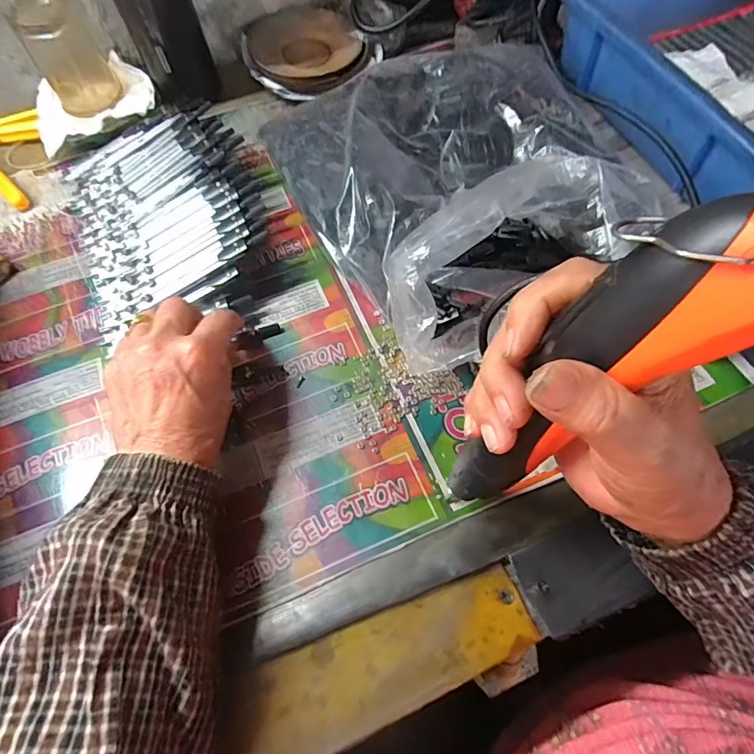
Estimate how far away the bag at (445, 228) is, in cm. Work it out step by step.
Opposite edges: (341, 273), (581, 100)
Real size ≈ 23.8 cm
Size in pixels = √((581 - 341)² + (273 - 100)²) = 296 px
Focal length ≈ 470 px
Depth = focal length · real size / size in pixels = 470 · 23.8 / 296 = 37.8 cm
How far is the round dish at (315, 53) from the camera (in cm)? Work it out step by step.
Opposite edges: (241, 52), (373, 52)
Real size ≈ 14.0 cm
Size in pixels = 373 - 241 = 132 px
Depth = focal length · real size / size in pixels = 470 · 14.0 / 132 = 49.8 cm
